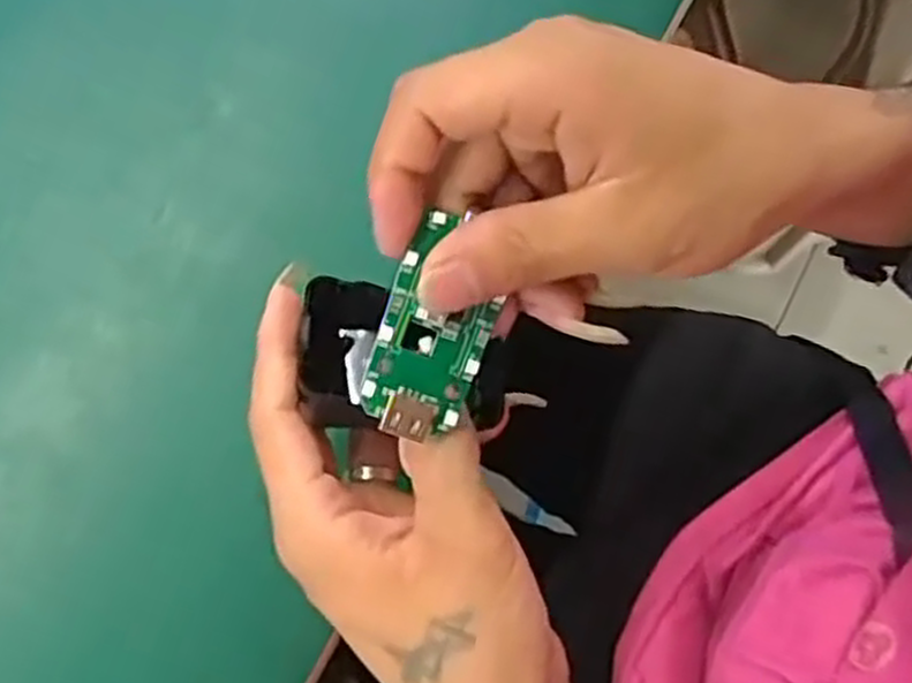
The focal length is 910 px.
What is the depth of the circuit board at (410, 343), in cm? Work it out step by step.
Edge pixels: (467, 212), (357, 407)
Real size: about 6.2 cm
Size in the image = sqrt((467 - 357)^2 + (407 - 212)^2) = 224 px
Distance = focal length * real size / size in the image = 910 * 6.2 / 224 = 25.2 cm
